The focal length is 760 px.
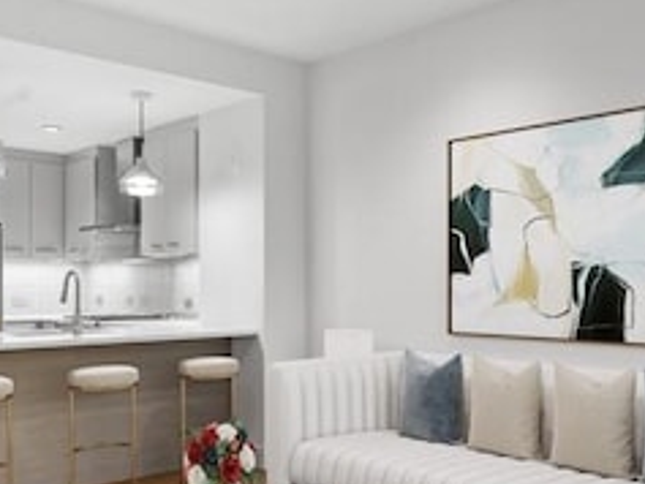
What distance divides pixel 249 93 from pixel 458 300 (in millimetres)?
2054

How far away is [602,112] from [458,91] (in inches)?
39.1

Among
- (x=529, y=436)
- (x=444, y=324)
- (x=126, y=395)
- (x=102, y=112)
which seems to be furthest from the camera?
(x=102, y=112)

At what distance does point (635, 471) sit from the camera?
2873 millimetres

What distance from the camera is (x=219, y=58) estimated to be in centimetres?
507

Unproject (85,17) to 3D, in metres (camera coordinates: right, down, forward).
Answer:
(-1.21, -1.19, 4.55)

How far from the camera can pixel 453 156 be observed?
4.27 metres

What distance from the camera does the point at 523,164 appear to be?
12.6ft

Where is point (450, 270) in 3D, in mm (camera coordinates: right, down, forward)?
(743, 165, 4246)

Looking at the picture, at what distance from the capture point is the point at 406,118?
464 cm

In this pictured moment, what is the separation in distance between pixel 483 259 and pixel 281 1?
5.77 feet

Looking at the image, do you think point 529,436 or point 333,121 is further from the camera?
point 333,121

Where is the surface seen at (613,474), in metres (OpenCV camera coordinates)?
(1.18, 0.94, 2.86)

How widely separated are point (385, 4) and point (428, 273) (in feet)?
4.93

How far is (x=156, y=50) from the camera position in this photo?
15.7 ft

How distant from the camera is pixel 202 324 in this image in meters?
5.77

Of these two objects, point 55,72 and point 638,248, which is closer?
point 638,248

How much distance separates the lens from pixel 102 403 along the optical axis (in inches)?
200

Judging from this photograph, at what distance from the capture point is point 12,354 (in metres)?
4.79

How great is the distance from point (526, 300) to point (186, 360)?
8.28 ft

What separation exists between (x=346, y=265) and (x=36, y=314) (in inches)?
157

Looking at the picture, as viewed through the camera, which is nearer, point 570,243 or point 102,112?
point 570,243

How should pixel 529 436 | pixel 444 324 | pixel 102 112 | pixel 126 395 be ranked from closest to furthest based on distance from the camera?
1. pixel 529 436
2. pixel 444 324
3. pixel 126 395
4. pixel 102 112
